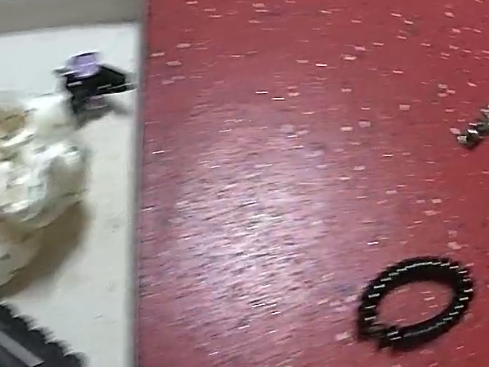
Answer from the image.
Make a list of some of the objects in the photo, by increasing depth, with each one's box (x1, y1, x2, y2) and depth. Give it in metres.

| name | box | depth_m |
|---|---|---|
| black hair tie | [357, 256, 474, 350] | 0.214 |
| black hair clip | [56, 53, 134, 116] | 0.224 |

